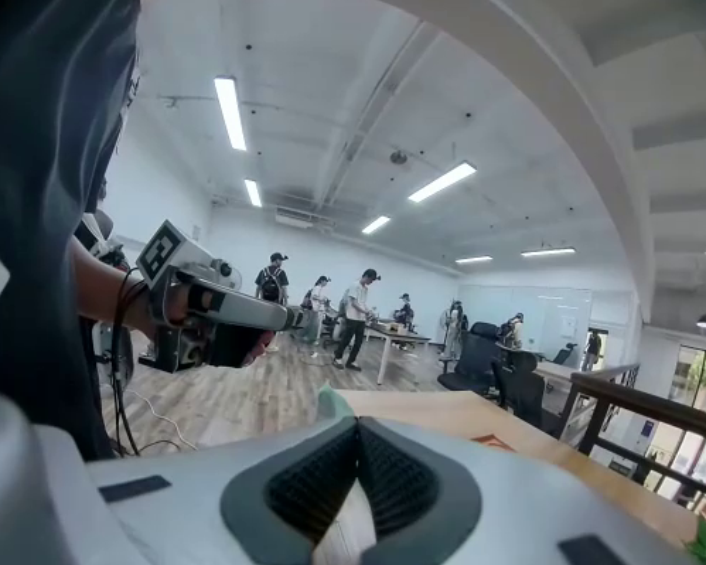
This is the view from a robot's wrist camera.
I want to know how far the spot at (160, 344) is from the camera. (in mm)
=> From the lens, the spot at (160, 344) is about 177 millimeters away.
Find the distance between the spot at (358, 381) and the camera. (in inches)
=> In this image, the depth of the spot at (358, 381) is roughly 113.3 inches.
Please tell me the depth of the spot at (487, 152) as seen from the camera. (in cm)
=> The depth of the spot at (487, 152) is 275.1 centimeters.
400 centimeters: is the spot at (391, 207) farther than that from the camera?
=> Yes.
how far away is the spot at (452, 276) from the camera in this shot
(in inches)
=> Along the camera's viewing axis, the spot at (452, 276) is 248.8 inches out.
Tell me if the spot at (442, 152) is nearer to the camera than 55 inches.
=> No.
